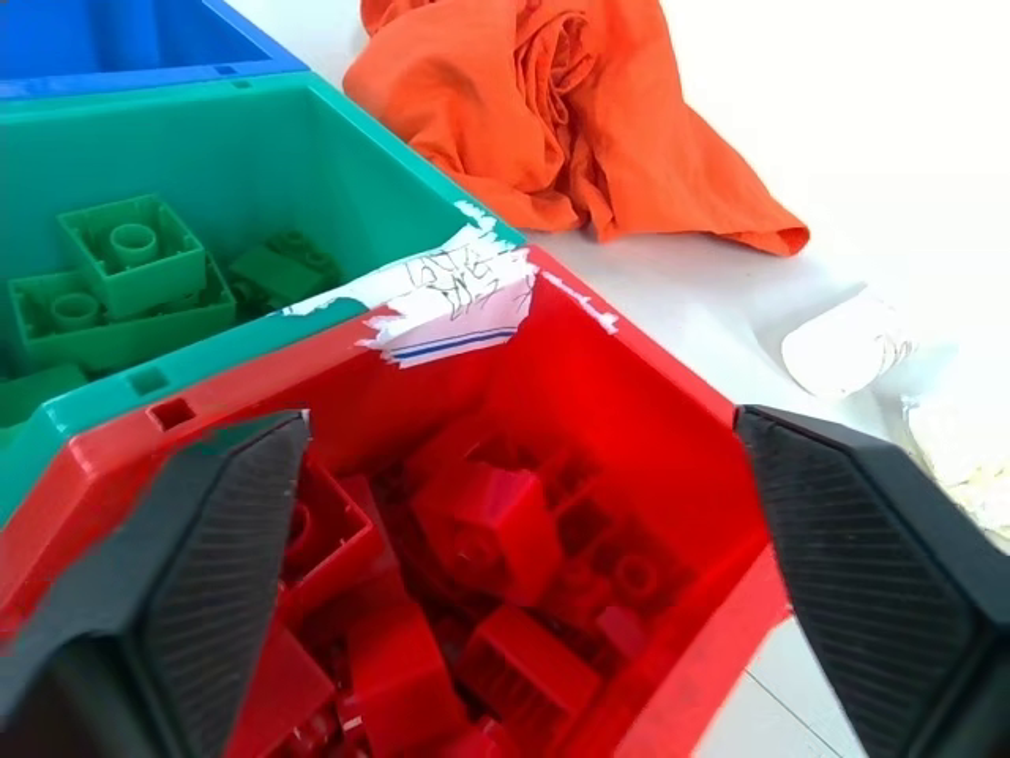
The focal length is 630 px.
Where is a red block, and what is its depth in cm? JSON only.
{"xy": [482, 514], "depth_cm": 16.9}
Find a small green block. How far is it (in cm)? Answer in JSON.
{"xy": [26, 394], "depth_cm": 17.8}
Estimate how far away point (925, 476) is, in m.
0.070
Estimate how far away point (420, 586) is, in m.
0.174
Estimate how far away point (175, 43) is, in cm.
27.8
